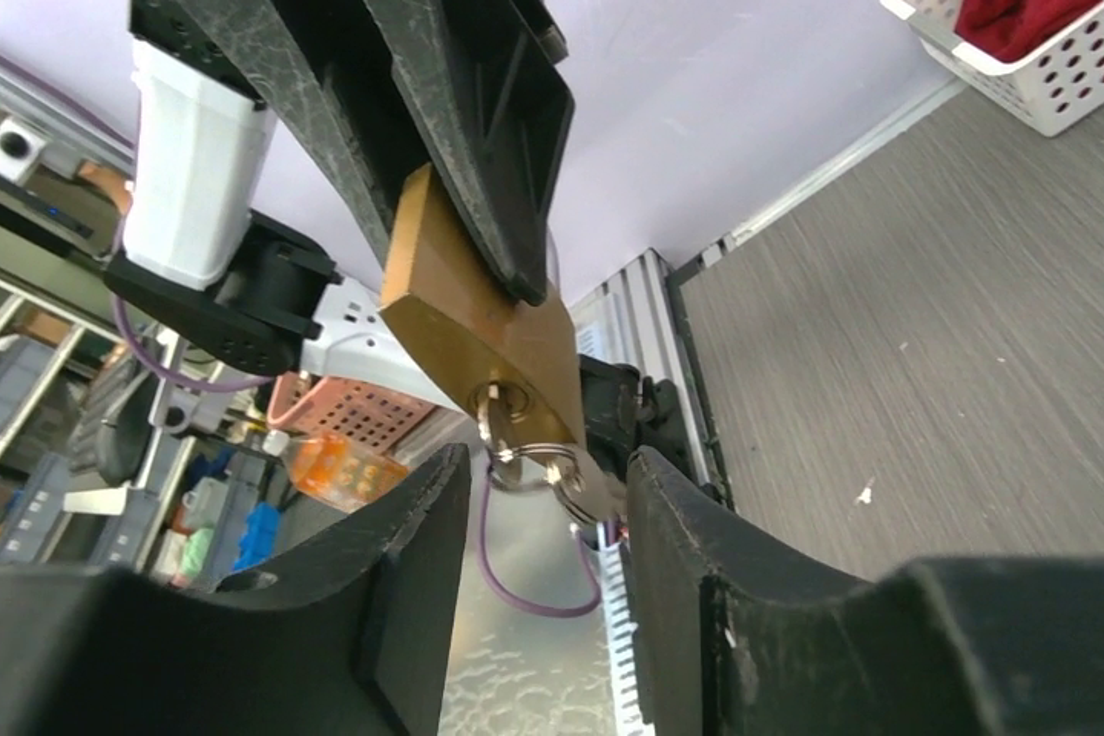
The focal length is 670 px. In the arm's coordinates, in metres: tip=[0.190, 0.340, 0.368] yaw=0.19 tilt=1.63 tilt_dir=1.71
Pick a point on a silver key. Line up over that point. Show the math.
Silver key: pixel (505, 454)
Where the gripper would land: (544, 456)
Gap right in the image: about -0.004 m
Gap up in the image: about -0.002 m
Image right, in the arm's axes = (cos(yaw), sin(yaw)) = (cos(0.19), sin(0.19)) = (0.982, 0.189)
Image up, in the arm's axes = (-sin(yaw), cos(yaw)) = (-0.189, 0.982)
Move = gap right * image right + gap up * image up = -0.004 * (0.982, 0.189) + (-0.002) * (-0.189, 0.982) = (-0.004, -0.003) m
Goal = tip + move = (0.190, 0.340) + (-0.004, -0.003) = (0.186, 0.337) m
Distance to move = sqrt((-0.004)^2 + (-0.003)^2) = 0.005 m
Lined up to begin with (within 0.02 m)? 0.005 < 0.02, so yes
